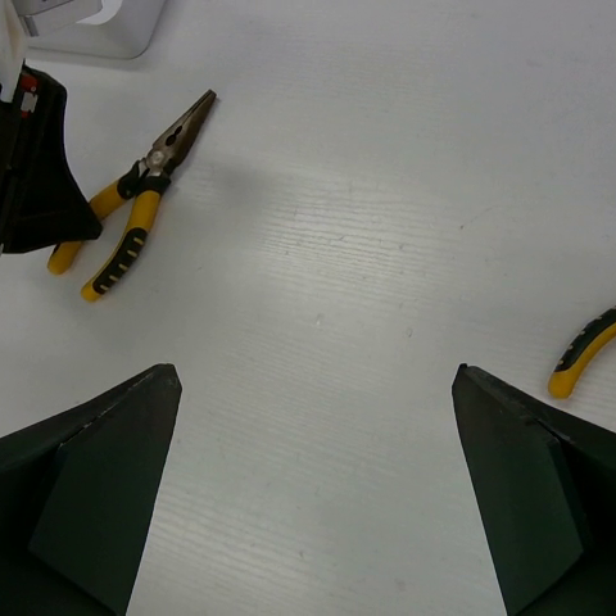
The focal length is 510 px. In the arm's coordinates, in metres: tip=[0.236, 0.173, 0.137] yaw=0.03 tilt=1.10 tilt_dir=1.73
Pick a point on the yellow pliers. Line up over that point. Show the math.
Yellow pliers: at (146, 180)
Spot straight below the gripper: (378, 399)
Offset right in the image ≈ -0.148 m
Offset up in the image ≈ 0.145 m
Image right, in the arm's axes = (cos(yaw), sin(yaw)) = (cos(0.03), sin(0.03)) = (1.000, 0.030)
Image up, in the arm's axes = (-sin(yaw), cos(yaw)) = (-0.030, 1.000)
Move = offset right × image right + offset up × image up = -0.148 × (1.000, 0.030) + 0.145 × (-0.030, 1.000) = (-0.152, 0.141) m
New position = tip + move = (0.236, 0.173) + (-0.152, 0.141) = (0.084, 0.314) m
Distance to move = √((-0.152)² + 0.141²) = 0.207 m
Lined up already (within 0.02 m)? 0.207 ≥ 0.02, so no
